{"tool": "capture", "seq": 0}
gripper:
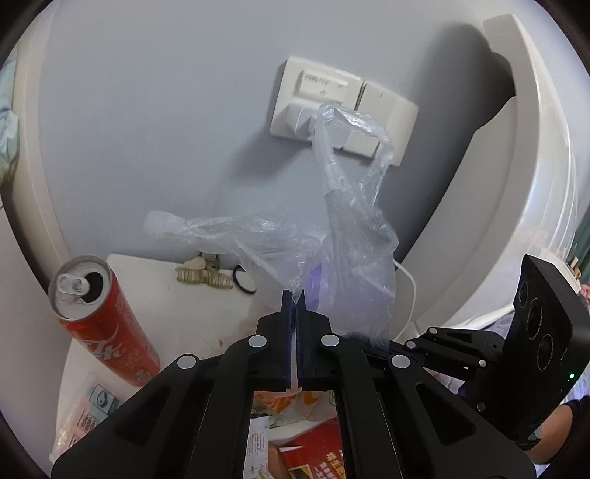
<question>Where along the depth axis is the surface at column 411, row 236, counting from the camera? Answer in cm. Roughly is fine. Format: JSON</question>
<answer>{"value_cm": 34}</answer>
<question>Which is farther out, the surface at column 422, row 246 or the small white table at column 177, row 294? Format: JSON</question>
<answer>{"value": "surface at column 422, row 246"}</answer>
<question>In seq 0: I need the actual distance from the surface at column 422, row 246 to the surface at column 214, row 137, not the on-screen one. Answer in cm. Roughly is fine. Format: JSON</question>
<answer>{"value_cm": 32}</answer>
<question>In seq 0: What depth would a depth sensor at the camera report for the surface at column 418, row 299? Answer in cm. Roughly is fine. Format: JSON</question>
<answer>{"value_cm": 29}</answer>
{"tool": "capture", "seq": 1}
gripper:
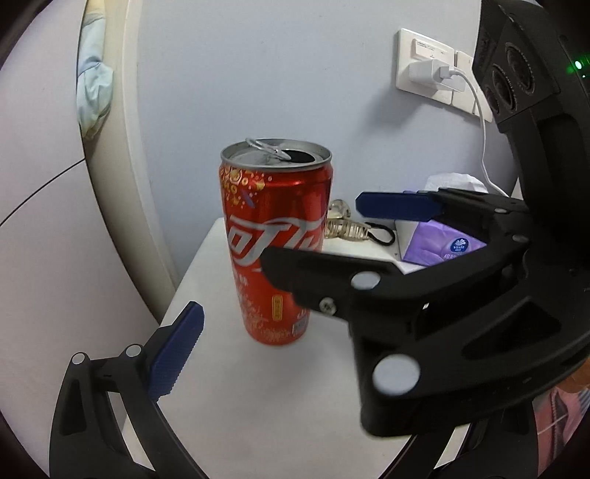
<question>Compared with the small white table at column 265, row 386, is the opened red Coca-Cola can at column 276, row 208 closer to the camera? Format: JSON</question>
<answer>{"value": true}</answer>
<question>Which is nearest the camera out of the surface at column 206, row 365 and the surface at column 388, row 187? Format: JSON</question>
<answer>{"value": "surface at column 206, row 365"}</answer>
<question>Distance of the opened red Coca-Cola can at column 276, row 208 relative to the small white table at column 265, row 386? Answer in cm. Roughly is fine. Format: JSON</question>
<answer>{"value_cm": 15}</answer>
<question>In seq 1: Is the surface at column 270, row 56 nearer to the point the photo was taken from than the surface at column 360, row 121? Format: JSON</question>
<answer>{"value": true}</answer>
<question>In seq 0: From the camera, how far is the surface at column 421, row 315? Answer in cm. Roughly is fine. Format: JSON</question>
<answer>{"value_cm": 27}</answer>
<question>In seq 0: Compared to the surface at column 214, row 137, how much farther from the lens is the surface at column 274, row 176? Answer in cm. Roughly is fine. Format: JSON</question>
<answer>{"value_cm": 4}</answer>
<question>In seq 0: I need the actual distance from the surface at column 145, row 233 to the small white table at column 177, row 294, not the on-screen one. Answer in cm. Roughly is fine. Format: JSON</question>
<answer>{"value_cm": 10}</answer>
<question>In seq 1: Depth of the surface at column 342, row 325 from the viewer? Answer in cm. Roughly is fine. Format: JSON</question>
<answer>{"value_cm": 22}</answer>
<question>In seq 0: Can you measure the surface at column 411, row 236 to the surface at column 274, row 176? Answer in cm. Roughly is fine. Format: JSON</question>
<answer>{"value_cm": 25}</answer>
